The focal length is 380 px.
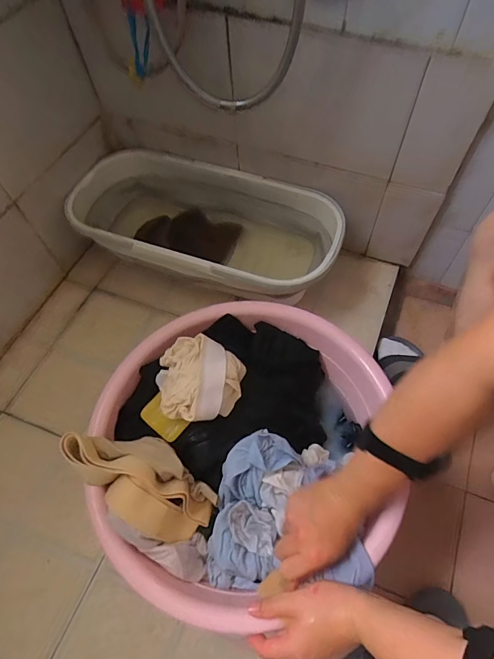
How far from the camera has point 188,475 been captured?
48.2 cm

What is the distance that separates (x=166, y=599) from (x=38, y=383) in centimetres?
47.9

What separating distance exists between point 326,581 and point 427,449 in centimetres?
18.2

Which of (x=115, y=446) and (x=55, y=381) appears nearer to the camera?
(x=115, y=446)

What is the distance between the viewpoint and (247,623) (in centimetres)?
39.0

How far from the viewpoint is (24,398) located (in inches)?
27.90

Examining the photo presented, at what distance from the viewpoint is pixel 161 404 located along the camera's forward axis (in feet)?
1.589

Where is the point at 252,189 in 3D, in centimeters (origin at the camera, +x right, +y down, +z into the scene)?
(1.4, -28.7, 80.8)

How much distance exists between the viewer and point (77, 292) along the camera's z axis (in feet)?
2.694

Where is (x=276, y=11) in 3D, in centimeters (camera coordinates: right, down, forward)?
(4.2, -42.6, 54.0)

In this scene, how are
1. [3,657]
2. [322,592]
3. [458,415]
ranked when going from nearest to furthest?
[458,415]
[322,592]
[3,657]

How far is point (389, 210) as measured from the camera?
29.46 inches

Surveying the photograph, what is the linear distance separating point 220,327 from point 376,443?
288 mm

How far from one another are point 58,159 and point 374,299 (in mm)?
664

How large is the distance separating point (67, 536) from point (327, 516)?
0.423m

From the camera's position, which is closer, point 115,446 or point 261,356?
point 115,446

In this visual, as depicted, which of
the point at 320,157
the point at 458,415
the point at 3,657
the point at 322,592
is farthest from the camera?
the point at 320,157

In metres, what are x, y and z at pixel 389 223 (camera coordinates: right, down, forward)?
(0.294, -0.215, 0.777)

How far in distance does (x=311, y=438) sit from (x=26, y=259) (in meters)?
0.604

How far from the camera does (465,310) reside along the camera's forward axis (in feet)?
1.661

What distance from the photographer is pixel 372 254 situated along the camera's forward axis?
0.854m

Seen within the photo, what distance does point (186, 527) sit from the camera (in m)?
0.471

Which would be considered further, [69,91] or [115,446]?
[69,91]
